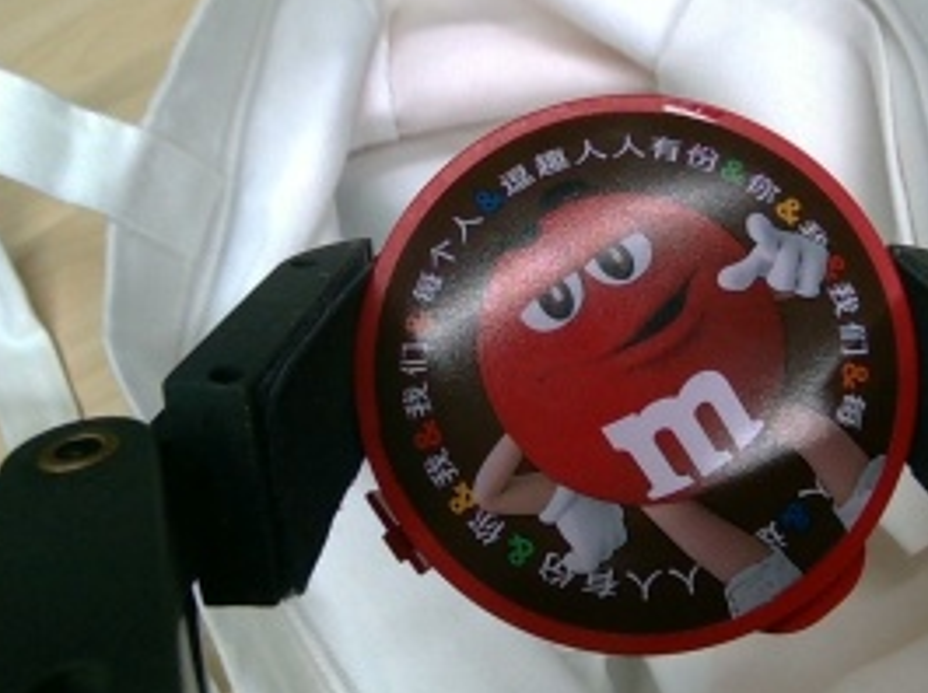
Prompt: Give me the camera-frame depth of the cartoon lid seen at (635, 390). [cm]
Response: 8

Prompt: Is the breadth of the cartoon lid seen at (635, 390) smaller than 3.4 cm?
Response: Nope

